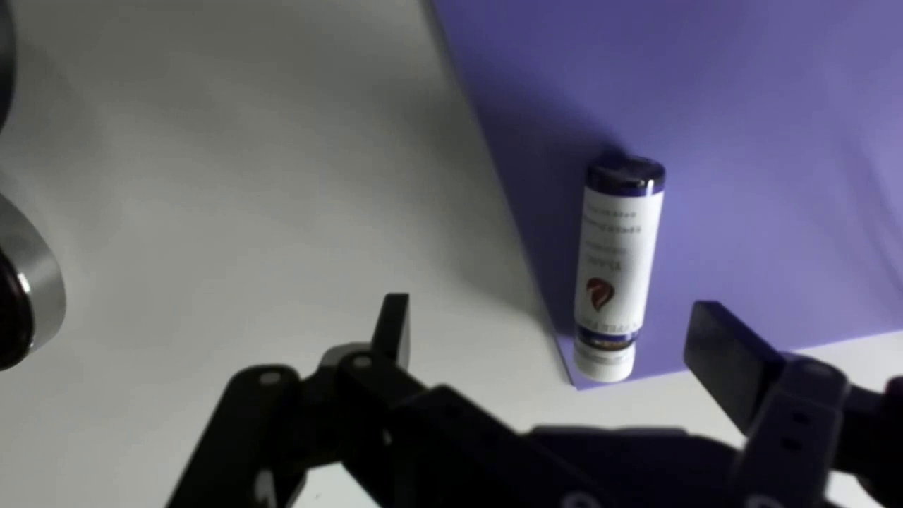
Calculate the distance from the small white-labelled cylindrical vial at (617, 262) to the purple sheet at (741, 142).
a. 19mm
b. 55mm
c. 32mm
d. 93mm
b. 55mm
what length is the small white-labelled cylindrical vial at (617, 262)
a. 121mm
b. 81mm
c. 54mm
b. 81mm
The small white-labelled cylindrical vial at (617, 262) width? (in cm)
2.3cm.
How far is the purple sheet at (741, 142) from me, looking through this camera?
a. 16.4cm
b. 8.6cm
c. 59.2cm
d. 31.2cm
a. 16.4cm
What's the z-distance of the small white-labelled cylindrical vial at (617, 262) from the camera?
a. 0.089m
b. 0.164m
b. 0.164m
